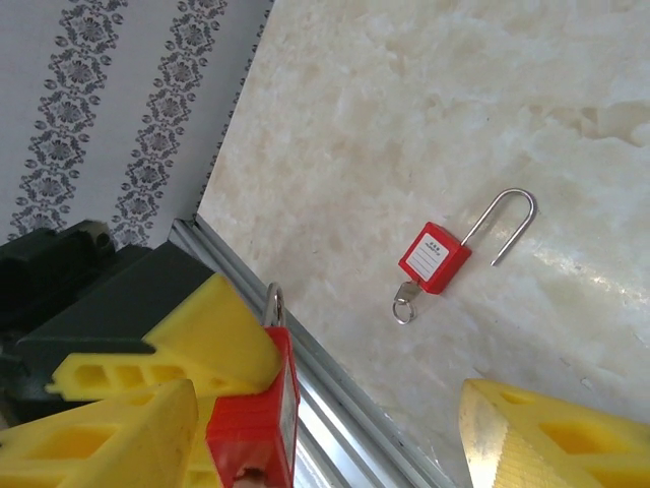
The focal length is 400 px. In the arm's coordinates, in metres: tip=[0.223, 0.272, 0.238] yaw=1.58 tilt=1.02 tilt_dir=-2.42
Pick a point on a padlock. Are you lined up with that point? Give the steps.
Padlock: at (437, 254)
Going straight down, the gripper lands at: (593, 368)
Offset right in the image: about -0.088 m
Offset up in the image: about 0.084 m
Image right, in the arm's axes = (cos(yaw), sin(yaw)) = (cos(1.58), sin(1.58)) = (-0.009, 1.000)
Image up, in the arm's axes = (-sin(yaw), cos(yaw)) = (-1.000, -0.009)
Move = offset right * image right + offset up * image up = -0.088 * (-0.009, 1.000) + 0.084 * (-1.000, -0.009) = (-0.083, -0.089) m
New position = tip + move = (0.223, 0.272) + (-0.083, -0.089) = (0.140, 0.183) m
Distance to move = sqrt((-0.083)^2 + (-0.089)^2) = 0.122 m
Lined up (within 0.02 m)? 0.122 >= 0.02, so no
